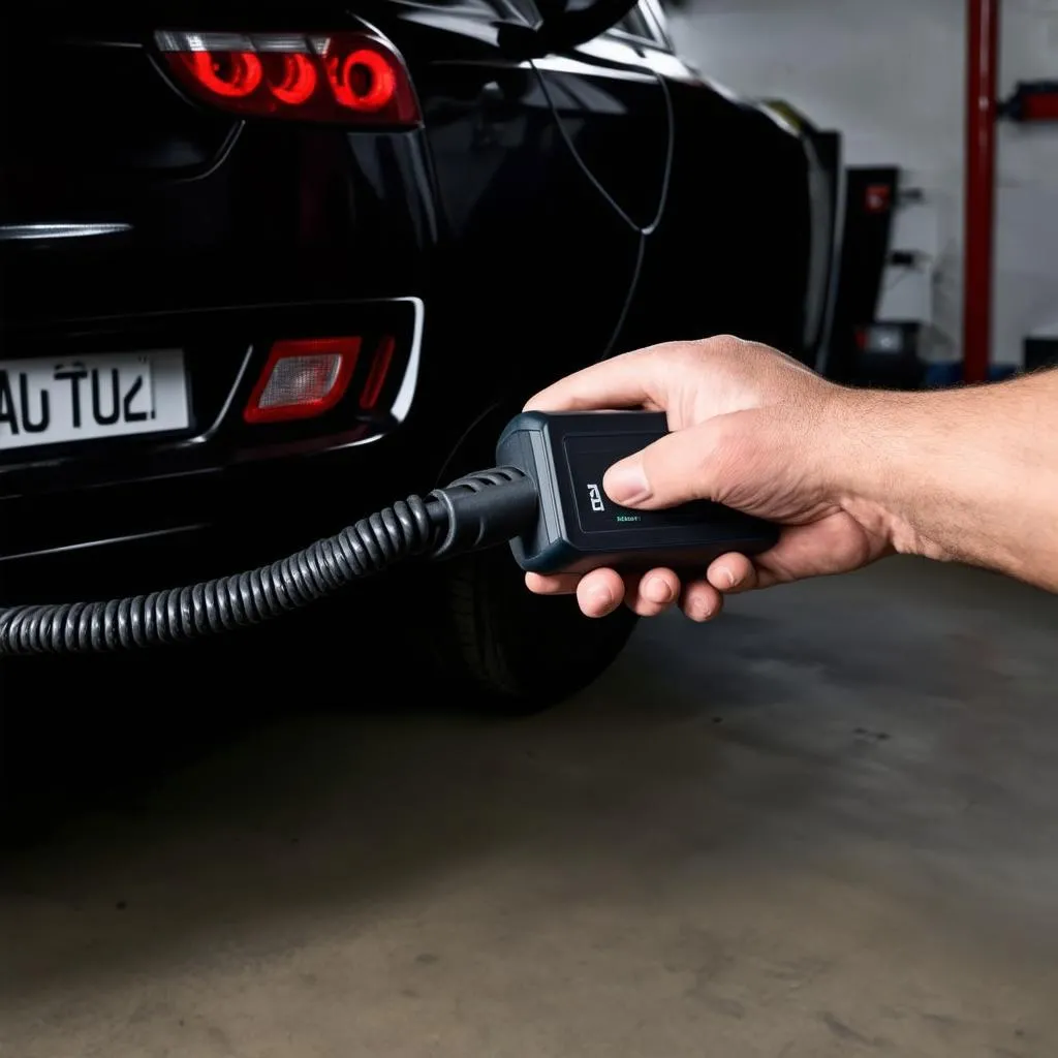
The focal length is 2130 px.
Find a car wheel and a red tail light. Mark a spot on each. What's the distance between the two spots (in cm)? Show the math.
Car wheel: pixel (517, 635), depth ≈ 354.7 cm
Red tail light: pixel (294, 76), depth ≈ 282.3 cm
Difference across the image ≈ 83.0 cm
Depth difference = 354.7 − 282.3 = 72.4 cm
Distance = √(difference across the image² + depth difference²) = √(83.0² + 72.4²) = 110.1 cm
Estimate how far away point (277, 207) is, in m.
2.779
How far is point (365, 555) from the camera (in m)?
2.146
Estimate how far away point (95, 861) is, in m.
3.183
